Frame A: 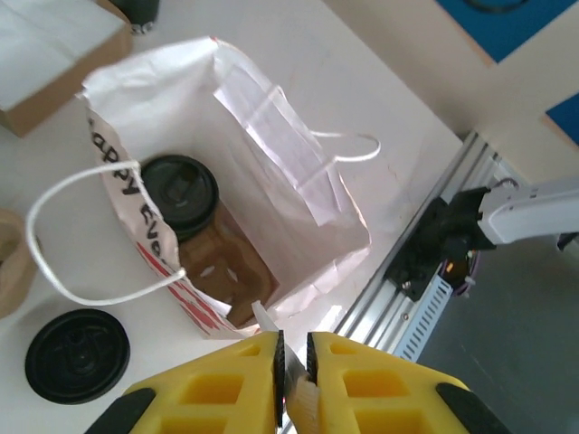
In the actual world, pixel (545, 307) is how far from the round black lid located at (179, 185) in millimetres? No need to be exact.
704
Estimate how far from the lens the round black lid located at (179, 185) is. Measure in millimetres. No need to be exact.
372
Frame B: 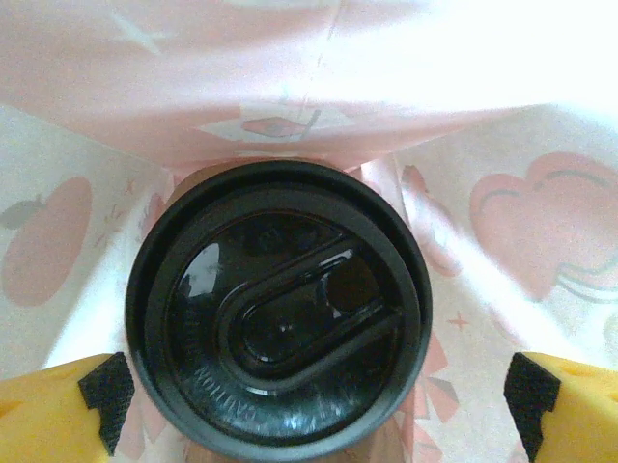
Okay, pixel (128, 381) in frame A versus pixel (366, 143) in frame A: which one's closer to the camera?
pixel (128, 381) in frame A
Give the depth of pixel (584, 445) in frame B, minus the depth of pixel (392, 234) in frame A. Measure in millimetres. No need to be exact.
-533
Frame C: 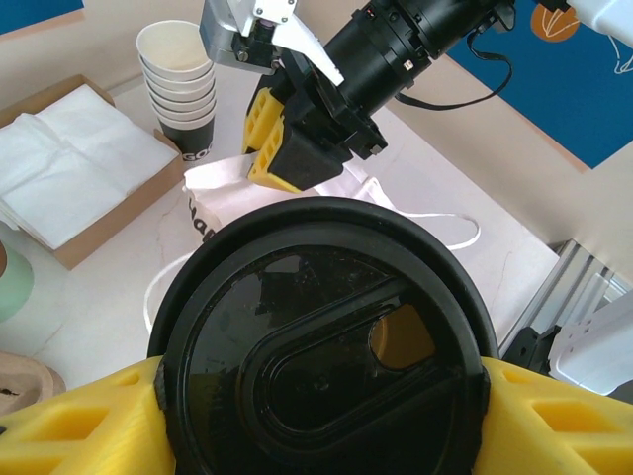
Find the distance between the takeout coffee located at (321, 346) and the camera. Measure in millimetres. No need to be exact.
90
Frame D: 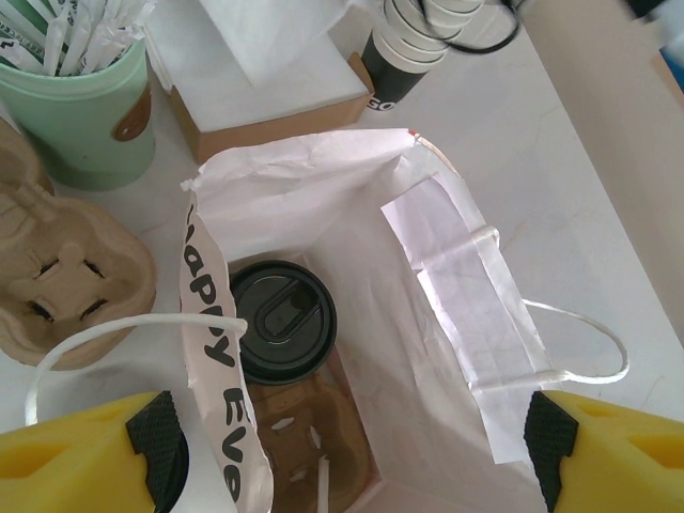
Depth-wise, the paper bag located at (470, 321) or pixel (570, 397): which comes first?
pixel (570, 397)
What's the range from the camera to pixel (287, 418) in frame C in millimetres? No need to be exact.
87
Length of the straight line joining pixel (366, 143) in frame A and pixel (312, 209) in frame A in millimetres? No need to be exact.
370
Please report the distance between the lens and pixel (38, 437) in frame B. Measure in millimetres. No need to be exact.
65
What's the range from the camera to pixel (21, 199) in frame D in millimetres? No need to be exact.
290
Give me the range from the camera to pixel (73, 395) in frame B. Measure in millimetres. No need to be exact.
74
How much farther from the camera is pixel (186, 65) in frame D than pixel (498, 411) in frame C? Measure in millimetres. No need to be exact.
341
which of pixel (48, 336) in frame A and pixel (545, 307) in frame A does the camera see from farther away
pixel (545, 307) in frame A
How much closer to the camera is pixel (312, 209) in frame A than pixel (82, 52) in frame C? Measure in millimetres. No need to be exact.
261
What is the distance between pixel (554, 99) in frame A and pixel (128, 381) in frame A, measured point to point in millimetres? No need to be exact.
803
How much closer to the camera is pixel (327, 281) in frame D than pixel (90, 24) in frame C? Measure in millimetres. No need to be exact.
202
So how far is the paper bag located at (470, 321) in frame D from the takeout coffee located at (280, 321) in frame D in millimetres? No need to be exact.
133
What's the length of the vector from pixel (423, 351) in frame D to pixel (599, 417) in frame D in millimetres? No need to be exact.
187
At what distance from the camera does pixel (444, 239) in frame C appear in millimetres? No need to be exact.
637
